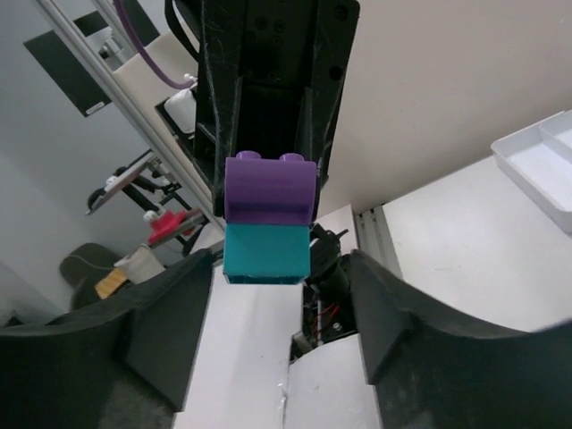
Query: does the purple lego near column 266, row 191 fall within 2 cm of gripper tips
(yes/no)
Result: no
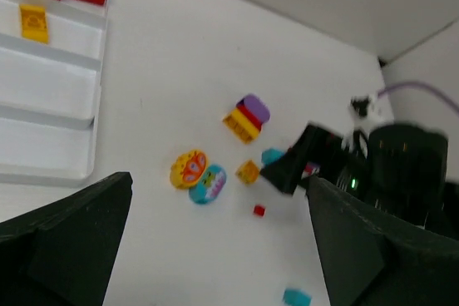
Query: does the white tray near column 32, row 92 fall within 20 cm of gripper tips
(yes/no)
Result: no
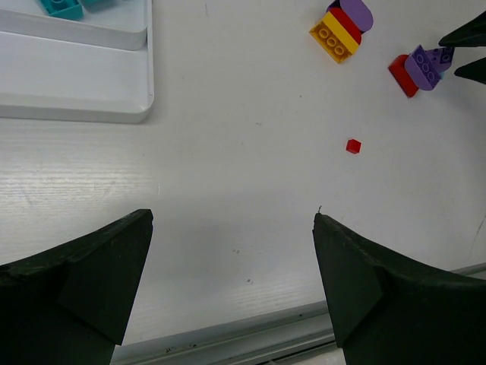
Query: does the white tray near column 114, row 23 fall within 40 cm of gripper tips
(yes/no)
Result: yes
